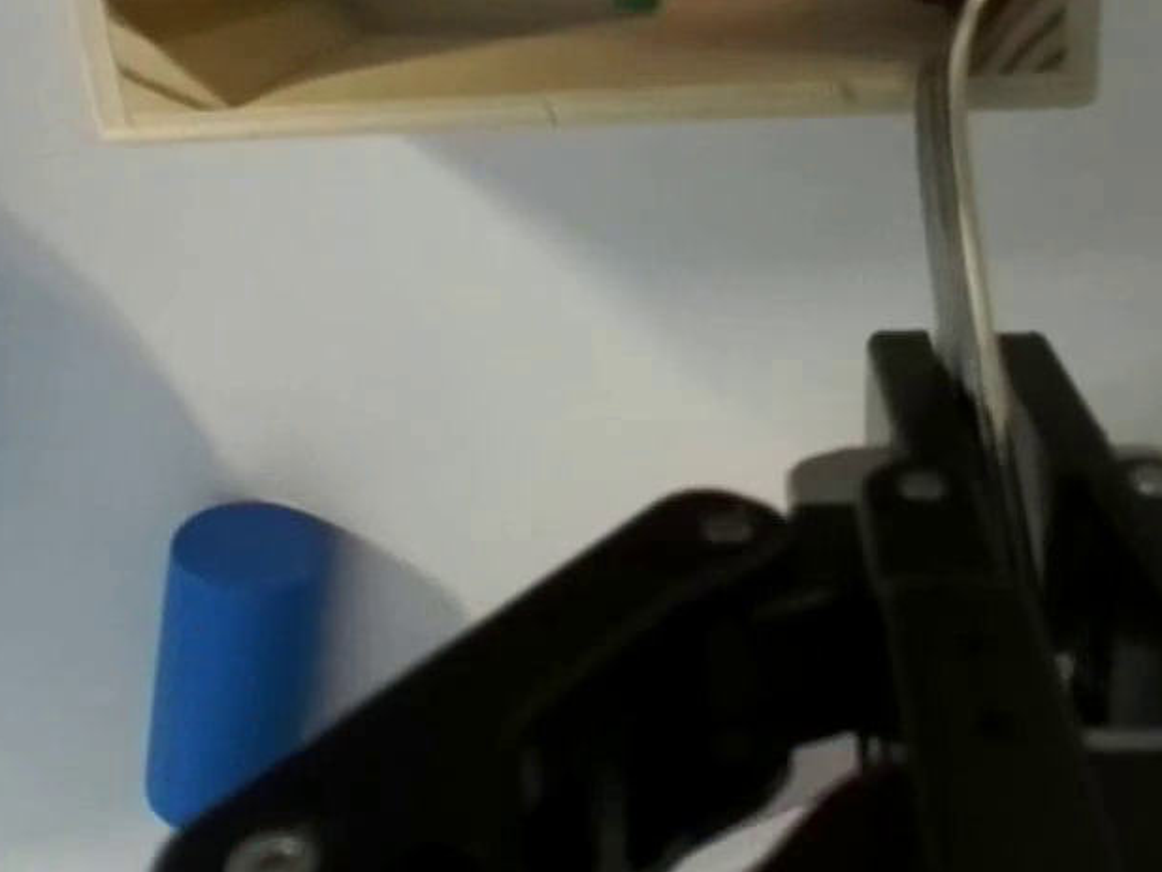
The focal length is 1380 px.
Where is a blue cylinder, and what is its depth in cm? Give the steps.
Location: (255, 549)
Edges: (159, 656), (317, 676)
Span in the image = √((317 - 159)² + (676 - 656)²) = 159 px
Real span ≈ 3.0 cm
Distance from the camera = focal length × real span / span in the image = 1380 × 3.0 / 159 = 26.0 cm
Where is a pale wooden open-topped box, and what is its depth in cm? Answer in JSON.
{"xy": [439, 25], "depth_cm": 23.9}
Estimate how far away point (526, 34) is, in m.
0.229
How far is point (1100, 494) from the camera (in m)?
0.128
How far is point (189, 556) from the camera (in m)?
0.263
